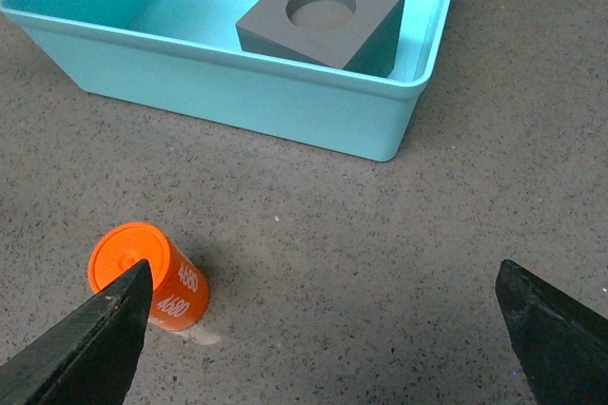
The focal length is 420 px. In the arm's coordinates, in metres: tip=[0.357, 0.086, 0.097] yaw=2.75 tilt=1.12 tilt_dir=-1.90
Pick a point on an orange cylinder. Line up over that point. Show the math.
Orange cylinder: pixel (179, 283)
Where the gripper would land: (332, 382)
Error right in the picture ≈ -0.081 m
Error up in the picture ≈ 0.042 m
Picture right, in the arm's axes = (cos(yaw), sin(yaw)) = (cos(2.75), sin(2.75)) = (-0.924, 0.382)
Picture up, in the arm's axes = (-sin(yaw), cos(yaw)) = (-0.382, -0.924)
Move = error right × picture right + error up × picture up = -0.081 × (-0.924, 0.382) + 0.042 × (-0.382, -0.924) = (0.059, -0.070) m
Goal = tip + move = (0.357, 0.086) + (0.059, -0.070) = (0.416, 0.016) m
Length of the move = √(0.059² + (-0.070)²) = 0.092 m
Already lined up (within 0.02 m)? 0.092 ≥ 0.02, so no
